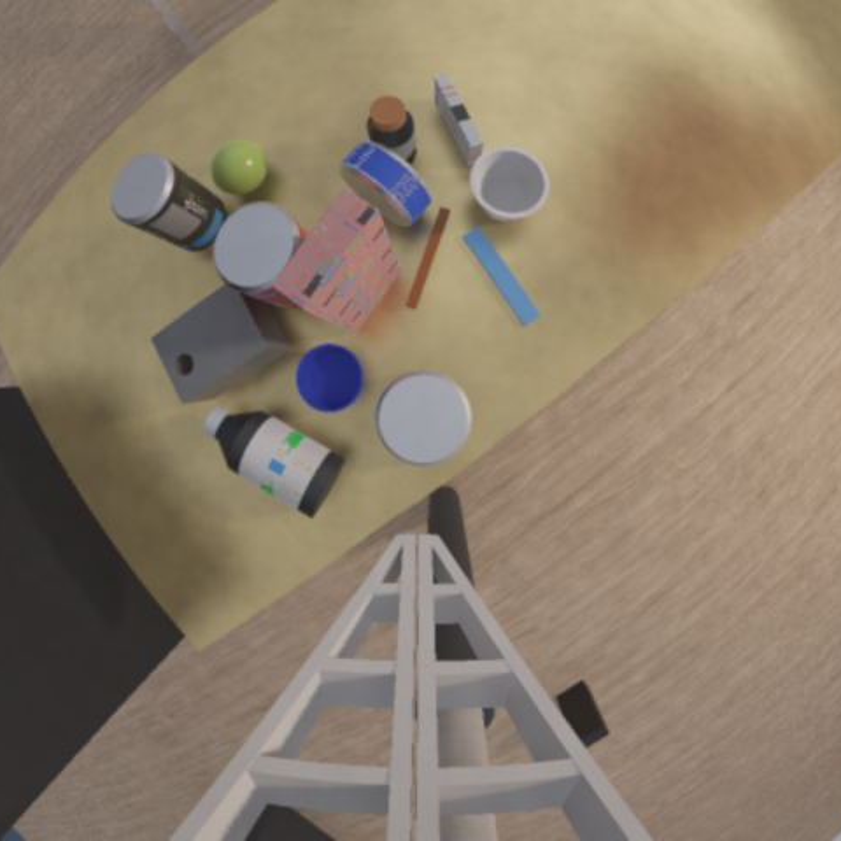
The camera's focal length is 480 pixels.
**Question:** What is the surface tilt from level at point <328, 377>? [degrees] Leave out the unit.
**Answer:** 0

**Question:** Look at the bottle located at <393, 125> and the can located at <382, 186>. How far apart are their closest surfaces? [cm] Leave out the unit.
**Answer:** 0.6

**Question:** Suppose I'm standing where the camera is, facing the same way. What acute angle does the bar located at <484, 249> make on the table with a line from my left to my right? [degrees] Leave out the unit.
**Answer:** 56

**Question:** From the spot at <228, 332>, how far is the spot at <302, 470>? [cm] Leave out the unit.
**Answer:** 13.5

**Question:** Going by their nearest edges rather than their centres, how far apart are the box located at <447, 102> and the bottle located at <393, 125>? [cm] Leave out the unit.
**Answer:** 3.8

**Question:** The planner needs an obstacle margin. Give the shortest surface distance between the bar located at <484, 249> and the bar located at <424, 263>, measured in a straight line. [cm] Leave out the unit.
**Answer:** 1.9

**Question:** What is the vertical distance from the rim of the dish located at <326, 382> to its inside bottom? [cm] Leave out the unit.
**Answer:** 1.9

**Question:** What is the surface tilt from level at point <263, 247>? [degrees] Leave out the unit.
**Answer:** 0

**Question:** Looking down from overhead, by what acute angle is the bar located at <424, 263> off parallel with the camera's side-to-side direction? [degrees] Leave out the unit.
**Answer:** 71

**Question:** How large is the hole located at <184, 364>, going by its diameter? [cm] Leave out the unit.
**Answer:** 2.0

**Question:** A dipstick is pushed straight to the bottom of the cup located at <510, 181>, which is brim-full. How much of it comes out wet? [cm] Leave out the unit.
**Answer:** 4.2

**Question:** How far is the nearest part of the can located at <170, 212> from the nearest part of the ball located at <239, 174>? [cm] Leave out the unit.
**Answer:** 0.8

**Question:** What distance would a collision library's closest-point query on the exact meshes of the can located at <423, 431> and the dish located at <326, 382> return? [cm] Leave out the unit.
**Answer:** 1.8

